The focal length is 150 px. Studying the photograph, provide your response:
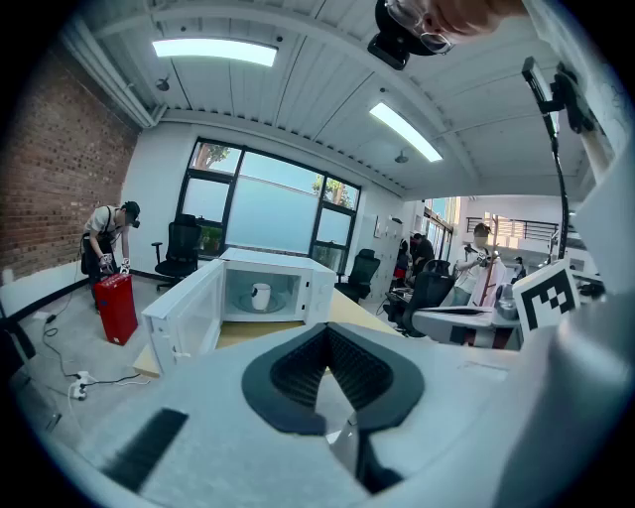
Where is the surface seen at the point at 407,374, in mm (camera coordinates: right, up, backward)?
(39, -54, -49)

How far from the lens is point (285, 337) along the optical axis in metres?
0.085

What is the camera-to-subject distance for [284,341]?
0.262 ft

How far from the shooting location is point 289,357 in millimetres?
70

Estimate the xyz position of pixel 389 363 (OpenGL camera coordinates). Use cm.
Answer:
(3.4, -5.4, -5.9)

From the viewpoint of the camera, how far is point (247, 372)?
0.053 metres

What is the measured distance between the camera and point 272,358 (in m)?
0.064

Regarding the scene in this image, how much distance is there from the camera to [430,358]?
0.055 m

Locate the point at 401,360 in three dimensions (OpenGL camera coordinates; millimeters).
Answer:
(40, -54, -59)

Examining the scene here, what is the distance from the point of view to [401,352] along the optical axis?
6.5 centimetres

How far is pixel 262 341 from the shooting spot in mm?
78

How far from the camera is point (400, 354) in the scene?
6.3 centimetres
